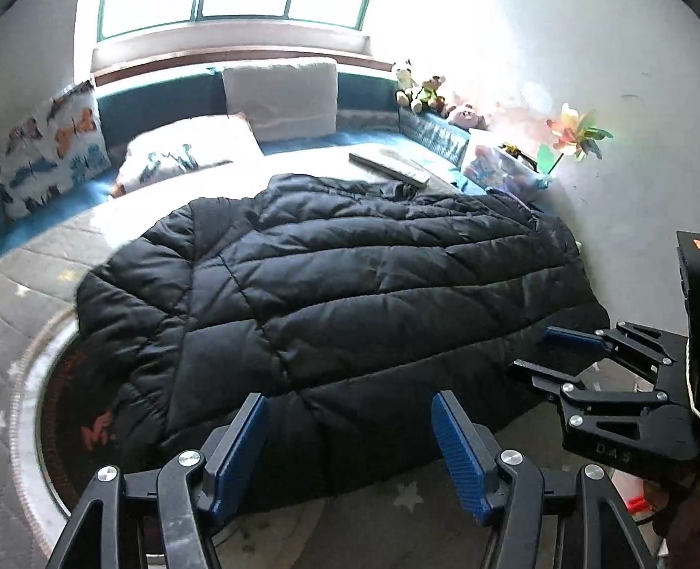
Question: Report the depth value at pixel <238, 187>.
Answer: 0.436 metres.

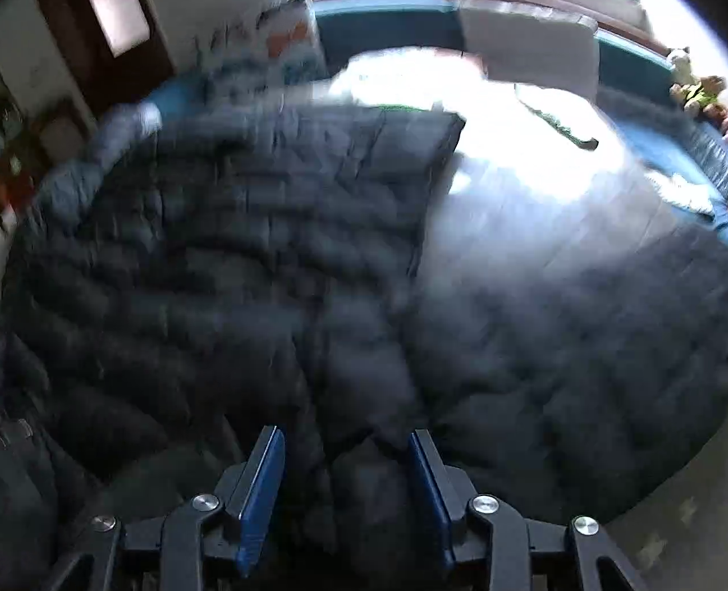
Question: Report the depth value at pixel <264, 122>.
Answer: 0.366 metres.

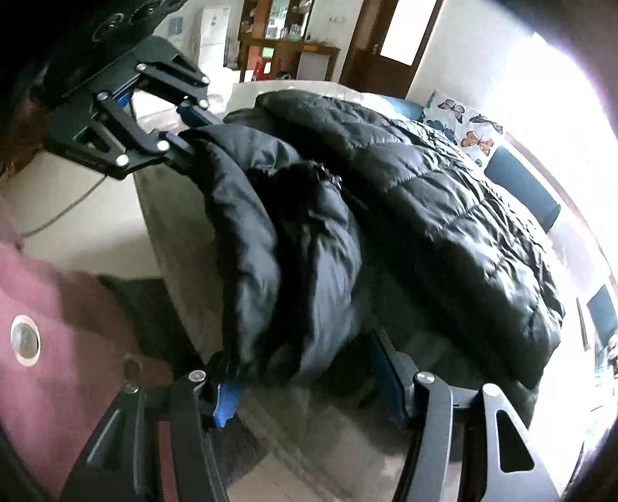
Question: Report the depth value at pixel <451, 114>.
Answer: 1.126 metres.

